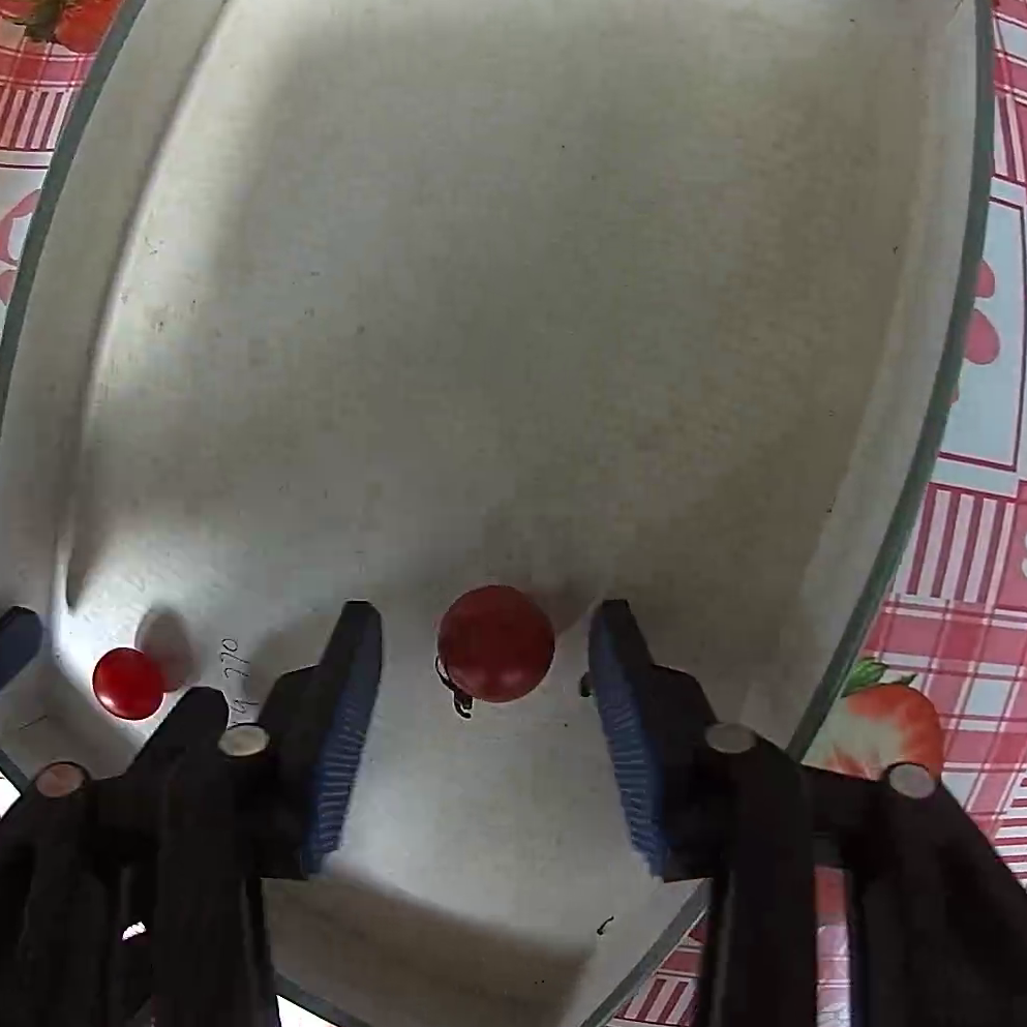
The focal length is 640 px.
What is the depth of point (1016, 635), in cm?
10.5
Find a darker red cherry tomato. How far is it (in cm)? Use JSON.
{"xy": [493, 642], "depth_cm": 11.3}
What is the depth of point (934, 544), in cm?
11.1
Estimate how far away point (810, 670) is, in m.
0.095
